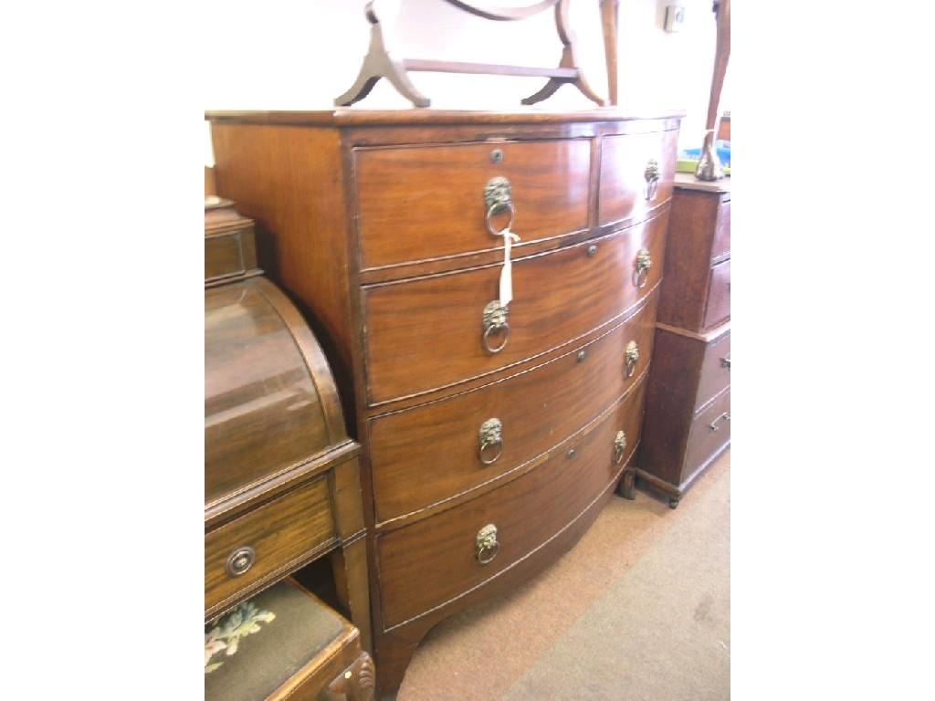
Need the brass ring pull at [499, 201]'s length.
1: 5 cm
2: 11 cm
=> 2: 11 cm
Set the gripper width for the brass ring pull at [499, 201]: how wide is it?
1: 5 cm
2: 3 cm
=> 1: 5 cm
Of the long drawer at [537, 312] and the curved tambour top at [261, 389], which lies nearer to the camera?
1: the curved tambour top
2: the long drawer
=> 1: the curved tambour top
